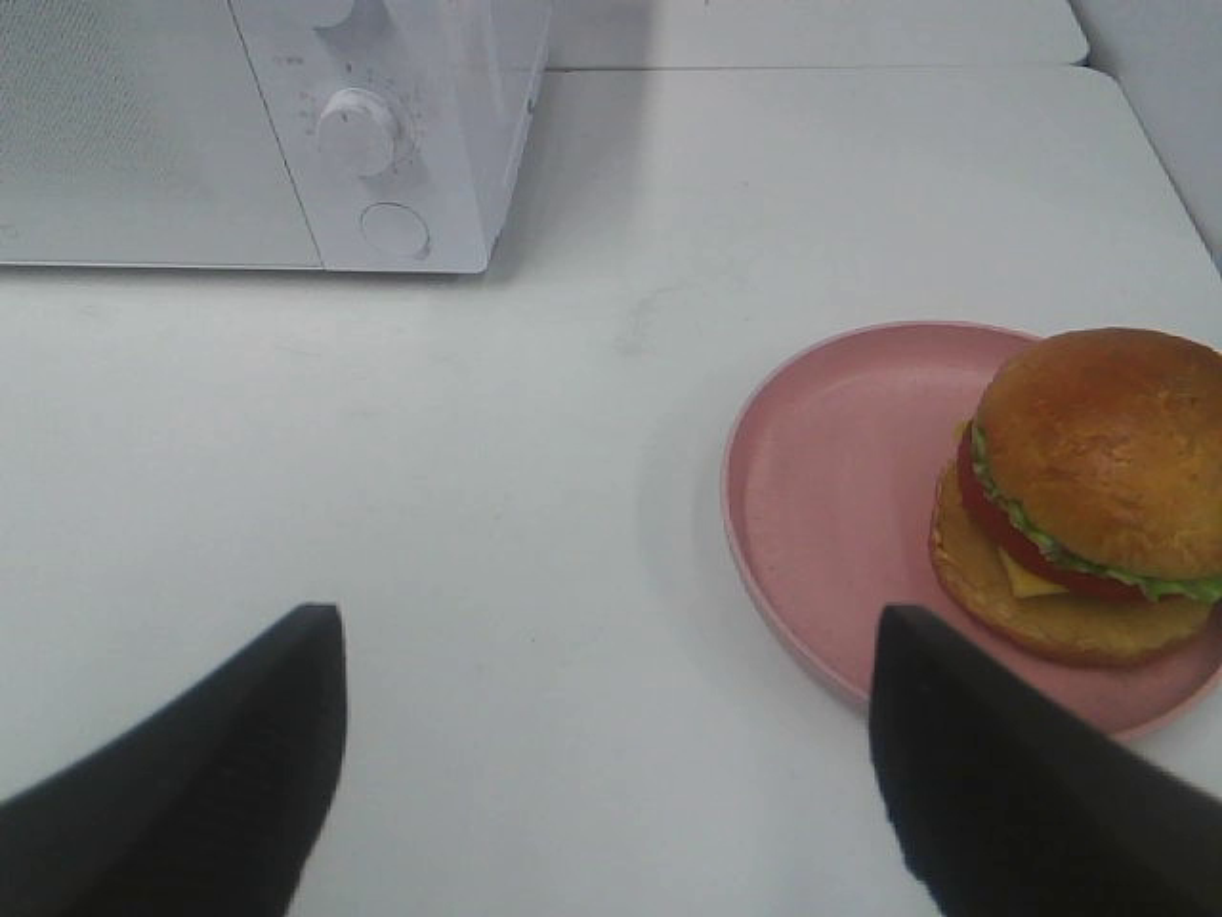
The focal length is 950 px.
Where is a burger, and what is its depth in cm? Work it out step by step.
Location: (1075, 535)
Opposite edges: (1075, 331), (1075, 663)
Span in the image = 663 - 331 = 332 px
True span ~ 12.2 cm
Distance = focal length * true span / span in the image = 950 * 12.2 / 332 = 34.9 cm
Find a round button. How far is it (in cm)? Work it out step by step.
Location: (392, 228)
Opposite edges: (362, 227), (429, 233)
Span in the image = sqrt((429 - 362)**2 + (233 - 227)**2) = 67 px
True span ~ 3.5 cm
Distance = focal length * true span / span in the image = 950 * 3.5 / 67 = 49.6 cm
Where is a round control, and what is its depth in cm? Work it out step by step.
Location: (358, 125)
Opposite edges: (349, 172), (368, 92)
Span in the image = sqrt((368 - 349)**2 + (172 - 92)**2) = 82 px
True span ~ 3.9 cm
Distance = focal length * true span / span in the image = 950 * 3.9 / 82 = 45.2 cm
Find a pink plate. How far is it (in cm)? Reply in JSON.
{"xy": [842, 444], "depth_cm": 43.7}
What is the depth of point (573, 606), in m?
0.399
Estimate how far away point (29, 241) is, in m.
0.535
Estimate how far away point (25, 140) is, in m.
0.483
